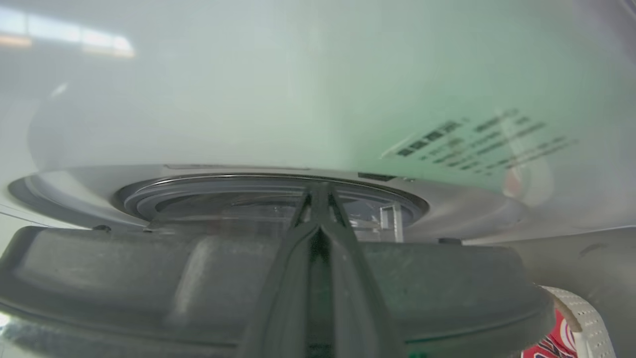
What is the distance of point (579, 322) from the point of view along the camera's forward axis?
326mm

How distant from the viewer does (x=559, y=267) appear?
1.304 feet

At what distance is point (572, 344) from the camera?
0.320 metres
